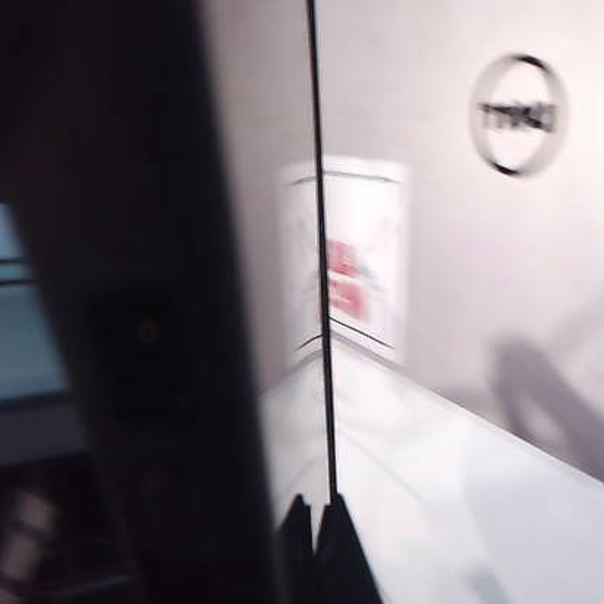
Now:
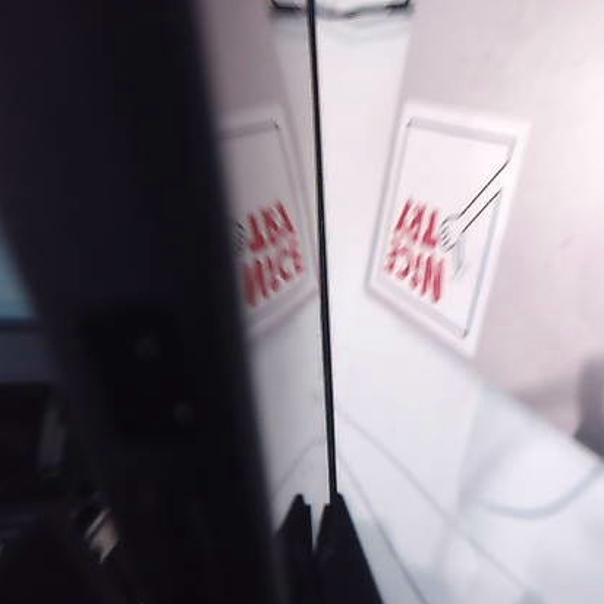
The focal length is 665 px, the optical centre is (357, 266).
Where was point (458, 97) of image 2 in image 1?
[349, 148]
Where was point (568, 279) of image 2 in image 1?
[454, 288]
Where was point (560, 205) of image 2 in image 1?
[438, 229]
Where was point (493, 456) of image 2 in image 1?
[437, 446]
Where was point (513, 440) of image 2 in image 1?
[449, 429]
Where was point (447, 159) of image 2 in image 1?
[351, 200]
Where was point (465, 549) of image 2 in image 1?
[431, 531]
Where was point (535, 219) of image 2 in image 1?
[423, 242]
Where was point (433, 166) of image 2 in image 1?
[341, 208]
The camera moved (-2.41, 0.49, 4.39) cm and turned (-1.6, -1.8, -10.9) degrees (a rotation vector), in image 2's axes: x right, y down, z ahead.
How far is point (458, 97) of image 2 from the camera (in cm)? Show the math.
Same point in image 1: (349, 148)
Lens distortion: small
Corrected for the turn = (349, 148) rotated by (1.6, 1.8, 10.9) degrees = (394, 131)
Parallax in x = 394 − 458 = -64 px
Pixels from centre = 394 − 357 = 37 px
Depth = (focal length × move right − pixels from centre × move ahead) / parallax = (665 × (-2.41) − 37 × 4.39) / (-64) = (-1602.65 − 162.43) / (-64) = -1765.08 / (-64) = 27.6 cm
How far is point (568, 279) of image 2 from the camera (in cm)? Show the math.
Same point in image 1: (454, 288)
Lens distortion: small
Corrected for the turn = (454, 288) rotated by (1.6, 1.8, 10.9) degrees = (471, 290)
Parallax in x = 471 − 568 = -97 px
Pixels from centre = 471 − 357 = 114 px
Depth = (focal length × move right − pixels from centre × move ahead) / parallax = (665 × (-2.41) − 114 × 4.39) / (-97) = (-1602.65 − 500.46) / (-97) = -2103.11 / (-97) = 21.7 cm
